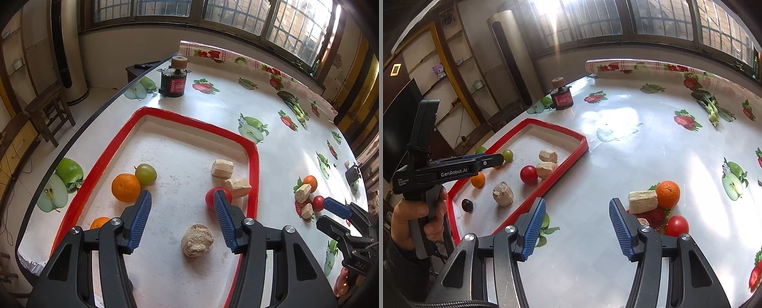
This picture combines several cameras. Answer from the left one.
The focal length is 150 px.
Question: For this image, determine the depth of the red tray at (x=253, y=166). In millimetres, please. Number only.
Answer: 208

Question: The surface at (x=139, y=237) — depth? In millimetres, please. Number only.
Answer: 79

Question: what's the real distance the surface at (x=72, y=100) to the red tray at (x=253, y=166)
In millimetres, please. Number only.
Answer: 2021

